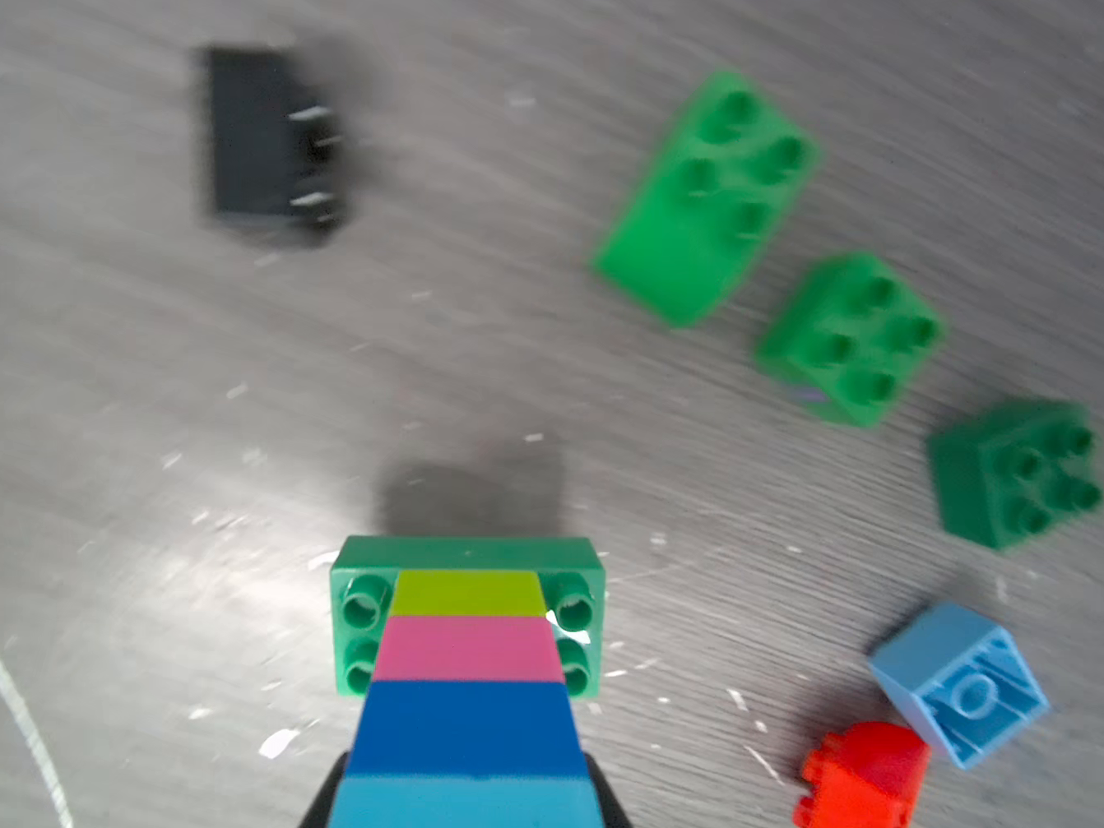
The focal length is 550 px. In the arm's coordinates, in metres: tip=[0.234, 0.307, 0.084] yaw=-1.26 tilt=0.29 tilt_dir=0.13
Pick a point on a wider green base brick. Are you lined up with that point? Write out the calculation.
Wider green base brick: at (1011, 461)
Where the gripper would land: (467, 596)
Error right in the image ≈ 0.149 m
Error up in the image ≈ 0.041 m
Image right, in the arm's axes = (cos(yaw), sin(yaw)) = (cos(-1.26), sin(-1.26)) = (0.306, -0.952)
Image up, in the arm's axes = (-sin(yaw), cos(yaw)) = (0.952, 0.306)
Move = error right × image right + error up × image up = 0.149 × (0.306, -0.952) + 0.041 × (0.952, 0.306) = (0.085, -0.129) m
Target = tip + move = (0.234, 0.307) + (0.085, -0.129) = (0.319, 0.178) m
Distance to move = √(0.085² + (-0.129)²) = 0.154 m
Lined up (within 0.02 m)? 0.154 ≥ 0.02, so no
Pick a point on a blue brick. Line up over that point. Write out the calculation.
Blue brick: at (957, 677)
Where the gripper would land: (467, 596)
Error right in the image ≈ 0.147 m
Error up in the image ≈ -0.021 m
Image right, in the arm's axes = (cos(yaw), sin(yaw)) = (cos(-1.26), sin(-1.26)) = (0.306, -0.952)
Image up, in the arm's axes = (-sin(yaw), cos(yaw)) = (0.952, 0.306)
Move = error right × image right + error up × image up = 0.147 × (0.306, -0.952) + (-0.021) × (0.952, 0.306) = (0.025, -0.146) m
Target = tip + move = (0.234, 0.307) + (0.025, -0.146) = (0.259, 0.161) m
Distance to move = √(0.025² + (-0.146)²) = 0.148 m
Lined up before the move (within 0.02 m)? 0.148 ≥ 0.02, so no
